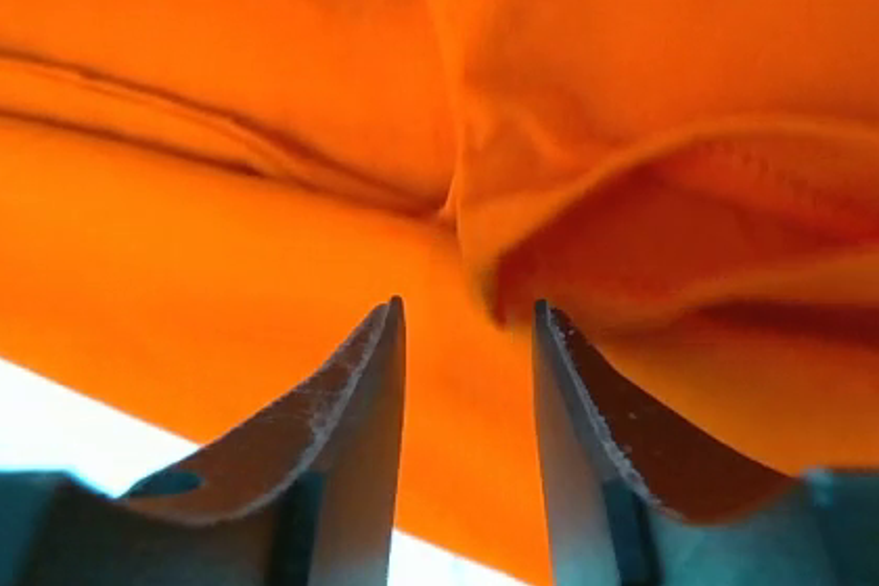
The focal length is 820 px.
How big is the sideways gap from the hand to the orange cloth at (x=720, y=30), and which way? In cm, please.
Right by 4.7 centimetres

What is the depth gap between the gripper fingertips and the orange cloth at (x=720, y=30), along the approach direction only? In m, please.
Approximately 0.041 metres

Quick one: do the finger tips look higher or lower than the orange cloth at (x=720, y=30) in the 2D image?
Lower

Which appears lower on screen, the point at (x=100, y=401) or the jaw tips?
The point at (x=100, y=401)

